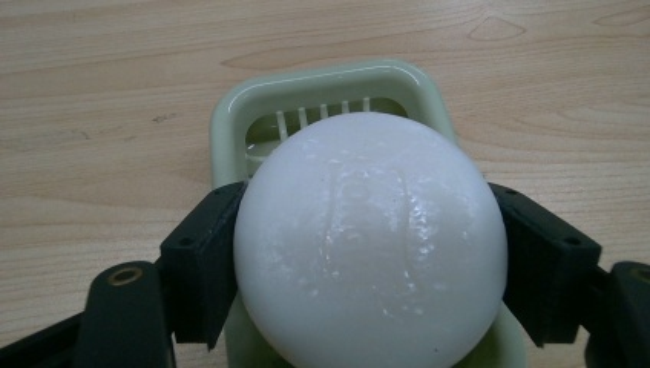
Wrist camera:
Which is the far one, point x=540, y=140 or the pale green egg slicer seen at x=321, y=88?
point x=540, y=140
Which is the far one, the white peeled egg seen at x=370, y=243 or point x=261, y=31?
point x=261, y=31
Which is the far one, point x=149, y=293 or point x=567, y=28?
point x=567, y=28
Which is the far one, point x=518, y=347 or point x=276, y=34?
point x=276, y=34
What's the camera depth reading for point x=23, y=128?
around 15.0 cm
